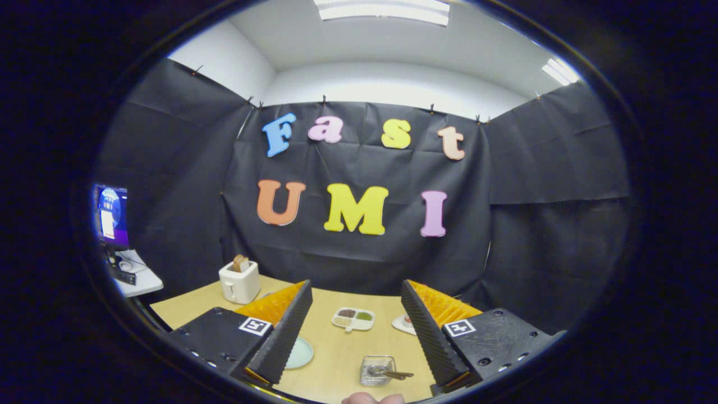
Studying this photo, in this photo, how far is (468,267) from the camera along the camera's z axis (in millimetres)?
947

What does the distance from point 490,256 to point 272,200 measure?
1.45 meters

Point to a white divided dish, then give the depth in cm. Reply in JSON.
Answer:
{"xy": [353, 318], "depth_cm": 58.9}

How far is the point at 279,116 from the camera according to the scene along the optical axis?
108.6 centimetres

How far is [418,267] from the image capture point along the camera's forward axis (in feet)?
3.25

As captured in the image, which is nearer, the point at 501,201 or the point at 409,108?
the point at 501,201

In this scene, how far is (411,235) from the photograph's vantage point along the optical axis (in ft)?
3.27

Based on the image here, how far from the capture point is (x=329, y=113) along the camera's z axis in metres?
1.08

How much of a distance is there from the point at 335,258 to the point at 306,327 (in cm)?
54.4

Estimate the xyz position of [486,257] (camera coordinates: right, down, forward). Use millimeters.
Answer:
(795, 386, 929)

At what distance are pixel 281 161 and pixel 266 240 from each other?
0.60m

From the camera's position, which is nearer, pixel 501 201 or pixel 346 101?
pixel 501 201

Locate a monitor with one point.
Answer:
(111, 216)

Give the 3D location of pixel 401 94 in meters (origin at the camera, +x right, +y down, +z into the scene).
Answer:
(0.274, -0.937, 1.069)

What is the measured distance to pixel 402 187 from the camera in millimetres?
1032

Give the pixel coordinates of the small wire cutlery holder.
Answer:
[377,369]

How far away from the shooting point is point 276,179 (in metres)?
1.06

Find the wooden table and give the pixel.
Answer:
[342,348]

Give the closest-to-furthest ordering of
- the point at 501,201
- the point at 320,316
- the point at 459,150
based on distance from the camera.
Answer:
the point at 320,316 < the point at 501,201 < the point at 459,150

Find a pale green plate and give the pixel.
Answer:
(299,353)

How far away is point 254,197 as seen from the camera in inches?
41.23

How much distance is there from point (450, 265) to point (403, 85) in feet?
5.00

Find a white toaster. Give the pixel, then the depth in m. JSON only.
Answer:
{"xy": [239, 281], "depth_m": 0.506}
